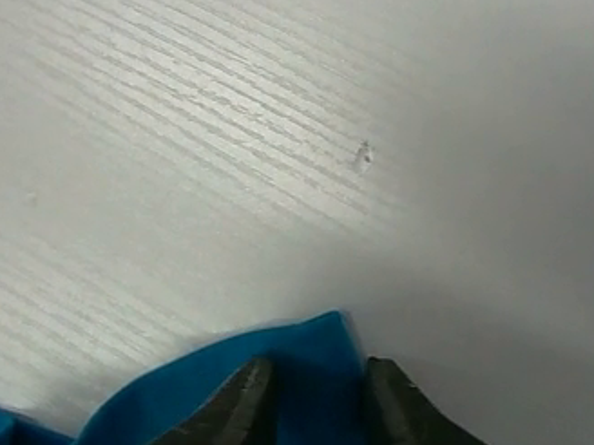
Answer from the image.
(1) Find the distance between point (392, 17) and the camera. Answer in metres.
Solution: 0.138 metres
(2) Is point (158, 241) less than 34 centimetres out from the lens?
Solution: yes
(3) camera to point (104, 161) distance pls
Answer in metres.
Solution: 0.151 metres
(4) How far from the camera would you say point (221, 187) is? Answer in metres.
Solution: 0.147 metres
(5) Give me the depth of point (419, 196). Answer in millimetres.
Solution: 141 millimetres
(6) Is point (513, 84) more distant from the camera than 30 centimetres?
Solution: no
